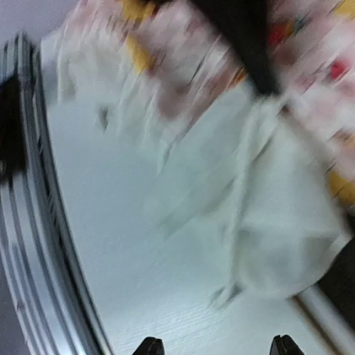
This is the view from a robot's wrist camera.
From the end effector fingertips to the metal rail at pixel (25, 253) it is 0.355 meters.
